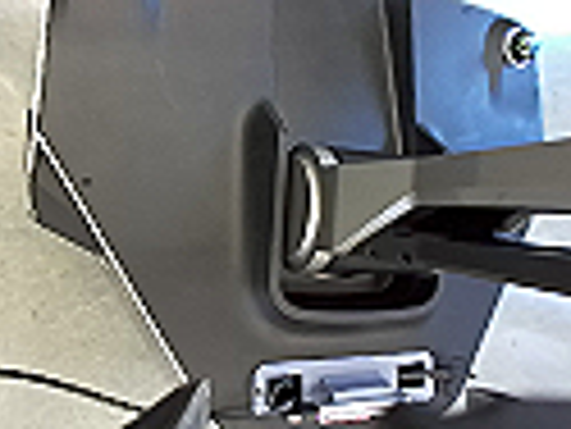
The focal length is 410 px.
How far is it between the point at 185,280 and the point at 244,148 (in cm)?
14.5

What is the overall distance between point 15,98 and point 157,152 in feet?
1.249

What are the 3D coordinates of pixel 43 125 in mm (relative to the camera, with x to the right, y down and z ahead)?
(-218, -80, 362)

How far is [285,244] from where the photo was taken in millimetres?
391

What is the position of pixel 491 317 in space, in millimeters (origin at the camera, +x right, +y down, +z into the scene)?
(261, 131, 542)

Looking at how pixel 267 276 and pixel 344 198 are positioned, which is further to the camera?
pixel 267 276

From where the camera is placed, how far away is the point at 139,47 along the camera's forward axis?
40.2cm

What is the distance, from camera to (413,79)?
53.5 centimetres

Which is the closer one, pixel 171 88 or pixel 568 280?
pixel 568 280

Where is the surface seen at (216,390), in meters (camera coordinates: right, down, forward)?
(-0.066, 0.168, 0.393)

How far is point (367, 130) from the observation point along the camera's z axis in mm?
531

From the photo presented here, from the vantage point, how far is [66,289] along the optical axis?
0.649m

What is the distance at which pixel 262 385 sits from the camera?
0.406 metres

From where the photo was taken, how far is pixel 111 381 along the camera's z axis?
0.672 meters

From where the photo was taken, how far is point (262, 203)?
0.422 metres

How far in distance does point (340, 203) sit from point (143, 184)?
0.609 feet

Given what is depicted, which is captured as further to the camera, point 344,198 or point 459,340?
point 459,340

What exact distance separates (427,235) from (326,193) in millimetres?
95

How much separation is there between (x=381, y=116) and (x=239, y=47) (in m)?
0.207

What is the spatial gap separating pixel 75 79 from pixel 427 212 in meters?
0.332

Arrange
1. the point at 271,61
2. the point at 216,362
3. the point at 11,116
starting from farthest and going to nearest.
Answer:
the point at 11,116 → the point at 271,61 → the point at 216,362

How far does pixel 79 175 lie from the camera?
1.211 ft

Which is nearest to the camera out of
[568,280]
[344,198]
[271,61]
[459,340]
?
[568,280]
